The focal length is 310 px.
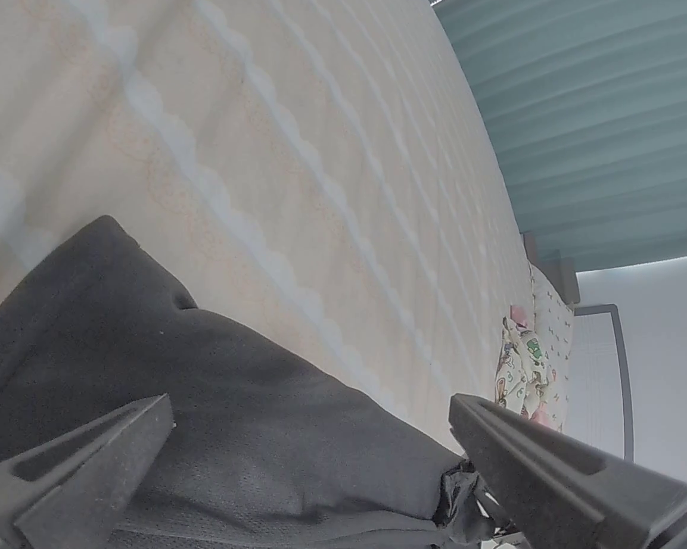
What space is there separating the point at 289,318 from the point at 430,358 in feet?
0.670

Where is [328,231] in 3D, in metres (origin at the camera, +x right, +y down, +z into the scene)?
(-0.010, -0.029, 0.207)

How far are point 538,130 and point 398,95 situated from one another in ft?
4.501

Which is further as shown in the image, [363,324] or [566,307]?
[566,307]

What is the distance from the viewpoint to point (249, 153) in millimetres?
158

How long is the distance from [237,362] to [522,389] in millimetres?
632

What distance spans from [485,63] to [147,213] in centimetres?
156.7

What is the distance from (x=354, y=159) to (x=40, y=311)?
0.745 ft

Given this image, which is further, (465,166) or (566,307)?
(566,307)

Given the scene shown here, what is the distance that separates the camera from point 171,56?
0.119m

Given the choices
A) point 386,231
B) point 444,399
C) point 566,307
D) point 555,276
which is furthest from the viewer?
point 555,276

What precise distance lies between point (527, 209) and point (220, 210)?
1.891 meters

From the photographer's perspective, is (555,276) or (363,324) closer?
(363,324)

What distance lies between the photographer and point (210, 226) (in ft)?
0.447

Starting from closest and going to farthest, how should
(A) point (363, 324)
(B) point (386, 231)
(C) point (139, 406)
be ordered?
(C) point (139, 406), (A) point (363, 324), (B) point (386, 231)

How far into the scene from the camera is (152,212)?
11.2 cm

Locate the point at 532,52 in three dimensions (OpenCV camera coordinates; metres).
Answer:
(0.849, -0.928, 1.040)

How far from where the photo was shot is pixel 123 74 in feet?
0.325

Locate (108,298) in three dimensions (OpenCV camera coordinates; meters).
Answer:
(-0.081, 0.010, 0.089)

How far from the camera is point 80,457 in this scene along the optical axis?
0.154 ft

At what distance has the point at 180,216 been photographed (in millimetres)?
123

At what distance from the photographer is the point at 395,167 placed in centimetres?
30.6

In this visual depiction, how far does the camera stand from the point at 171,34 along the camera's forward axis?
0.118m
